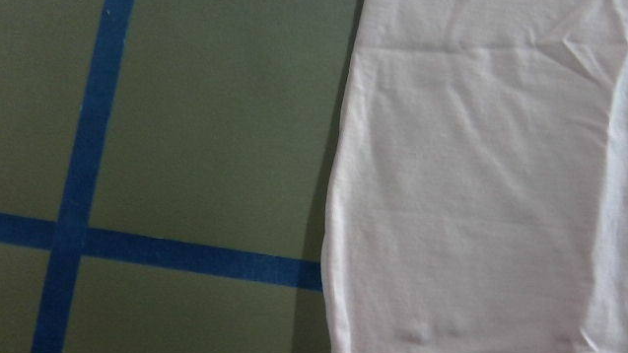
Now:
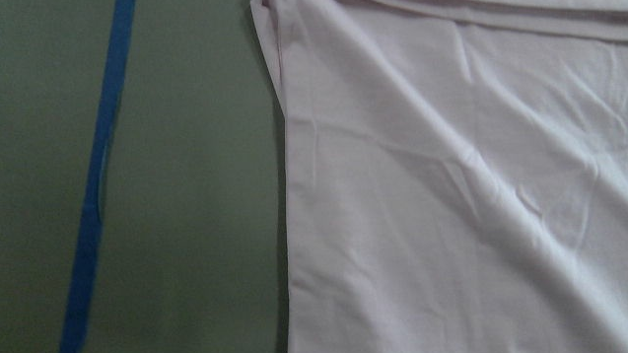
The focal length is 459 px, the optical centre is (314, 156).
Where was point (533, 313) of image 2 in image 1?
out of view
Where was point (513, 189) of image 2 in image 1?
out of view
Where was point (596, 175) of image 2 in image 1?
out of view
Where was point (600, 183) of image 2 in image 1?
out of view
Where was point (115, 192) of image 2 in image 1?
out of view
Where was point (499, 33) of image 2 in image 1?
out of view
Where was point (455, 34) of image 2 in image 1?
out of view
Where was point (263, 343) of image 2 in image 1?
out of view
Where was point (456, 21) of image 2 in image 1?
out of view
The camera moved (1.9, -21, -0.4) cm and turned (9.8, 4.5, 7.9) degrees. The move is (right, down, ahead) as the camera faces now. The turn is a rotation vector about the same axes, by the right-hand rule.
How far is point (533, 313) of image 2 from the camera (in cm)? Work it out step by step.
Match in image 1: out of view, so can't triangulate
Depth by eye ≈ 23.0 cm
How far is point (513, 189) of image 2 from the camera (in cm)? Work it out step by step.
Match in image 1: out of view, so can't triangulate
Depth by eye ≈ 24.4 cm
